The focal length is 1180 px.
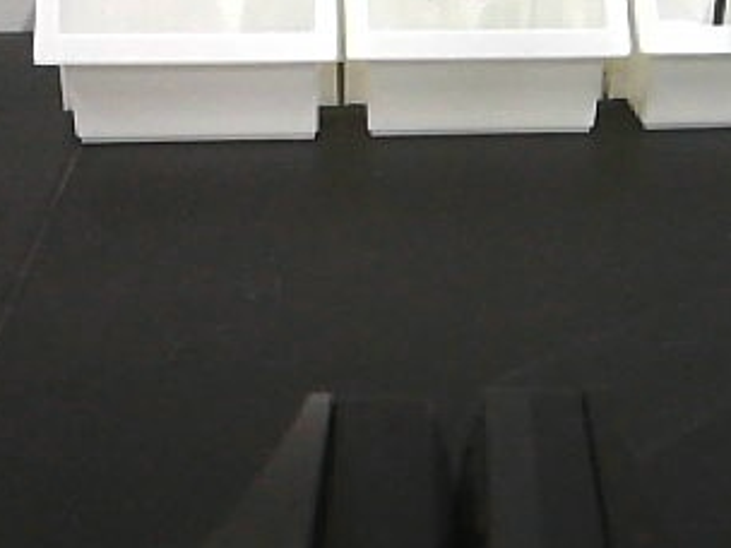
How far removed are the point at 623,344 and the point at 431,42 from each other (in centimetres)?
22.3

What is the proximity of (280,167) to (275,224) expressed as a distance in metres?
0.067

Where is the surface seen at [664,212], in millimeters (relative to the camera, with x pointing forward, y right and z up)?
(577, 148, 30)

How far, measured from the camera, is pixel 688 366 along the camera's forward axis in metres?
0.457

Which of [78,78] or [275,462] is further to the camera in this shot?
[78,78]

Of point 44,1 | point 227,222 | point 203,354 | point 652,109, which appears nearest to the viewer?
point 203,354

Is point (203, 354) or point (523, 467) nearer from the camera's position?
point (523, 467)

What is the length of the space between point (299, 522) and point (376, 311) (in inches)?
15.95

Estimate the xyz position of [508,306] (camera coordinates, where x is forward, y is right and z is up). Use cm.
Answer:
(50.1, 6.0, -1.4)

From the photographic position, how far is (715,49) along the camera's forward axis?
62.7cm

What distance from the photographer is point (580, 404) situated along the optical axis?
10.9 centimetres

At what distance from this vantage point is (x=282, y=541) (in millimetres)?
91

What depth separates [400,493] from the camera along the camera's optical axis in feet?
0.323

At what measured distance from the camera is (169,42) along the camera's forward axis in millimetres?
616

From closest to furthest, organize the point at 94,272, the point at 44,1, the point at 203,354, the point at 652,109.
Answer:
the point at 203,354, the point at 94,272, the point at 44,1, the point at 652,109

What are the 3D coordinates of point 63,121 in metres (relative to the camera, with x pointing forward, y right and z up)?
(0.686, -0.170, 0.087)

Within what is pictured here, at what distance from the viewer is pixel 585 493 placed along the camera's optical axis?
0.096 meters

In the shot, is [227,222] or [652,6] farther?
[652,6]

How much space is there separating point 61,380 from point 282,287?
0.334 feet

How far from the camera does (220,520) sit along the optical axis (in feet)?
1.268

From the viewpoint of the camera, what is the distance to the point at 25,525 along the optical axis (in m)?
0.386

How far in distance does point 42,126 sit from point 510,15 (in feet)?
0.948

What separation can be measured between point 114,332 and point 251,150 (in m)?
0.191
